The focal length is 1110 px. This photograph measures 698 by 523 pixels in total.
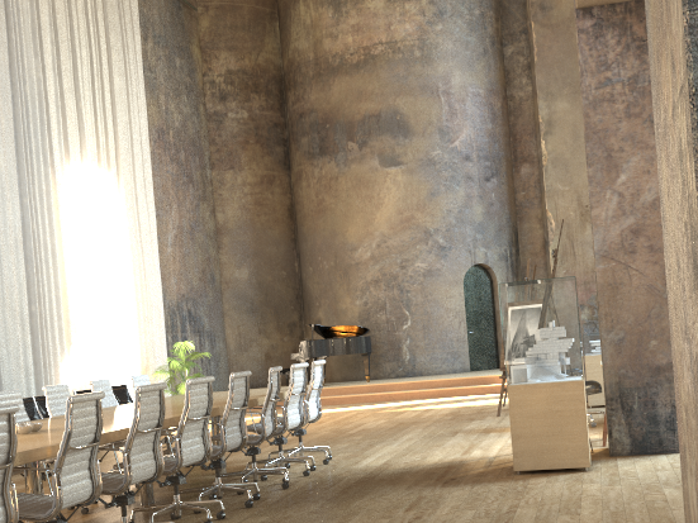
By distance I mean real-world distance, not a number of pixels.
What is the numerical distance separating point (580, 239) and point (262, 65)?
1148 cm

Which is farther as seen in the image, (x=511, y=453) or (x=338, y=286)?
(x=338, y=286)

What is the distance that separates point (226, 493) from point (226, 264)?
1593 cm

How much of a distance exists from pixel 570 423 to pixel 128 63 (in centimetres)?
1387

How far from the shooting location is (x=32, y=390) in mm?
15521

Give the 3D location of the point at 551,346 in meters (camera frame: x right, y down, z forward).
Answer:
(4.80, 2.04, 26.75)

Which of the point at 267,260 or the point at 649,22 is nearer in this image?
the point at 649,22

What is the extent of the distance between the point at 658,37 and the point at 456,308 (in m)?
20.9

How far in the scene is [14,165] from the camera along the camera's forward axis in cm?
1583

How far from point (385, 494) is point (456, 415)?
25.1 ft

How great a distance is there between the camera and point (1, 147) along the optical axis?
15.5m

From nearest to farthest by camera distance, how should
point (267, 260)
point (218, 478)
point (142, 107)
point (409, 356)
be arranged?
point (218, 478)
point (142, 107)
point (409, 356)
point (267, 260)

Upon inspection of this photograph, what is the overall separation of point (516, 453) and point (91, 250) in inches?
425

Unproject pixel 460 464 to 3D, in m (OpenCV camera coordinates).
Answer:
(1.00, 1.82, 9.96)

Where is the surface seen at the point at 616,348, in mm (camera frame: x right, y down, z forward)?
(2290, 761, 9696)

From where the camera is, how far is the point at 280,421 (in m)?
10.9

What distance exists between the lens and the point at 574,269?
16630mm

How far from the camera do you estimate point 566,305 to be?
5299cm

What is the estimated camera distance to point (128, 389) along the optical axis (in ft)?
55.7

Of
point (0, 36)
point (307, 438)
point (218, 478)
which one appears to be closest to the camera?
point (218, 478)

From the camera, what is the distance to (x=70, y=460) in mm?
5719

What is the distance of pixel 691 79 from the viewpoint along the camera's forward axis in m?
2.23

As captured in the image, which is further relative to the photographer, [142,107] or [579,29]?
[142,107]
